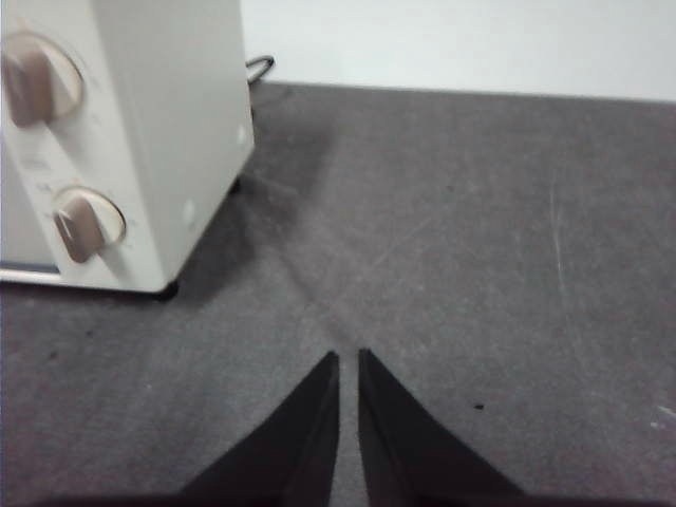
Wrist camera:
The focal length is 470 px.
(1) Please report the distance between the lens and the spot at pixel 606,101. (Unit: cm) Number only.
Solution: 65.1
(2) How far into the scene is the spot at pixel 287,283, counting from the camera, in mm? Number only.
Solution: 330
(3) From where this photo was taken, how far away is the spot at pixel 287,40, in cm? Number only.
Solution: 64.9
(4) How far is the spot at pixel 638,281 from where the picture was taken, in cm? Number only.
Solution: 34.3
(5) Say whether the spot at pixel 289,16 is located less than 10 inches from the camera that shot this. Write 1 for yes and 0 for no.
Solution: 0
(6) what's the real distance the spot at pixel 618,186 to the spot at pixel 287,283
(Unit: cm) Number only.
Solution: 33.5
